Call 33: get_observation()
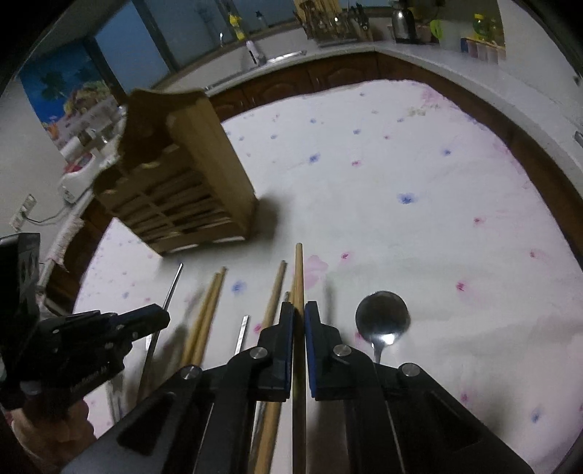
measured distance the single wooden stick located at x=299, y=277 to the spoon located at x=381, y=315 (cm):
5.8
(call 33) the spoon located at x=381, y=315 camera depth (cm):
13.0
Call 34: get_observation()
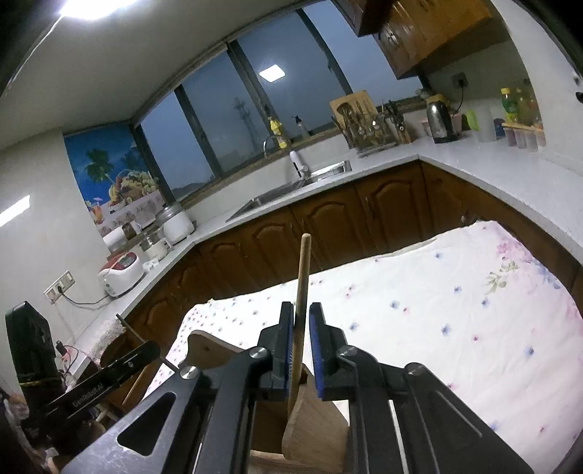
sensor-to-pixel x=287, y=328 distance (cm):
9.5
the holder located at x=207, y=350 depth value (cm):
15.5
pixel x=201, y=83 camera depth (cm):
148.9
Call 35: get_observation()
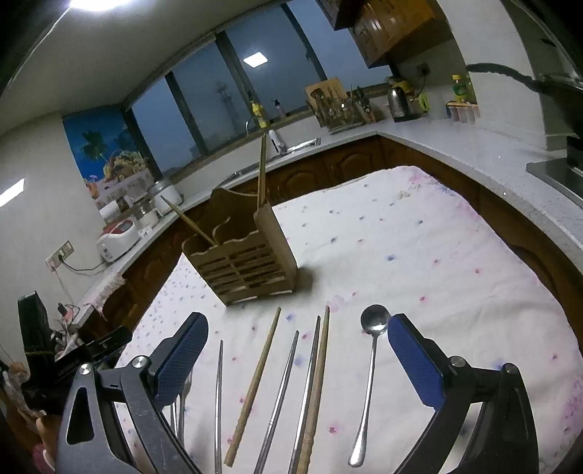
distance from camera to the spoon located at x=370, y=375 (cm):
19.2
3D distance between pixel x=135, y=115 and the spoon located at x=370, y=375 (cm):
291.2
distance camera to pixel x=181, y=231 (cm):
145.1
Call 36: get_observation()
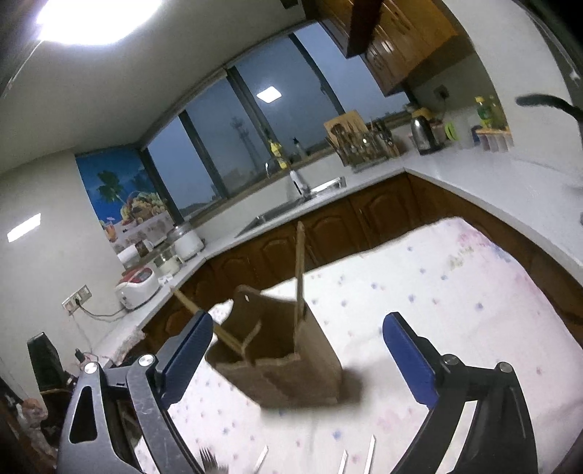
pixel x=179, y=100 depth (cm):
166.4
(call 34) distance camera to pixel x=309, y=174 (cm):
152.2
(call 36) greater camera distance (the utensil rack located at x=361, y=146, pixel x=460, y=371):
utensil rack located at x=361, y=146
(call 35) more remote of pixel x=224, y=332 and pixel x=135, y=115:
pixel x=135, y=115
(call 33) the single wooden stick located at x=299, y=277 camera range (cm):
14.1
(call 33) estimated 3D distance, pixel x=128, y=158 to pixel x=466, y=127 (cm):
41.7
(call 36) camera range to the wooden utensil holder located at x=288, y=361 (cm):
22.7
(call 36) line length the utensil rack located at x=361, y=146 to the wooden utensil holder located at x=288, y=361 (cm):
151.8
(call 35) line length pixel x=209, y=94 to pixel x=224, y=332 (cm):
218.9
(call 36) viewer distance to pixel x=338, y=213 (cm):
126.0
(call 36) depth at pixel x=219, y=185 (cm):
204.7
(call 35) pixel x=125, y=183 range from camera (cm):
164.9
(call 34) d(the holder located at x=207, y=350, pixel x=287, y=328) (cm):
10.1
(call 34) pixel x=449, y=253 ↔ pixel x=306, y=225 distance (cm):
90.8
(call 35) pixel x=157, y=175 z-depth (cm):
205.1
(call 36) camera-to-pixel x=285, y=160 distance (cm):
169.5
